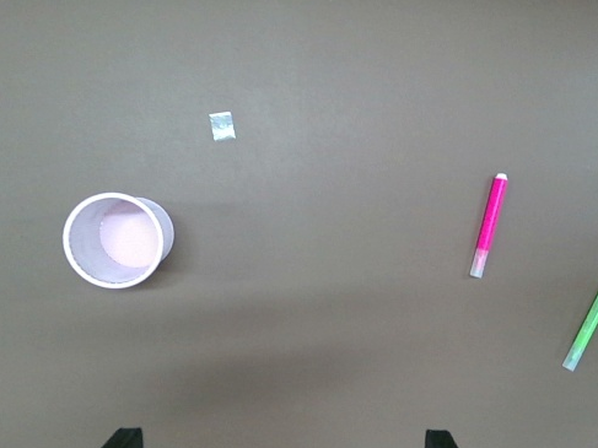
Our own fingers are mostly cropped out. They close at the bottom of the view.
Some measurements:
Work out how far the gripper fingertips are from the pale pink cup at column 116, row 239. Measure in cm. Reply in plain English.

The gap is 42cm.

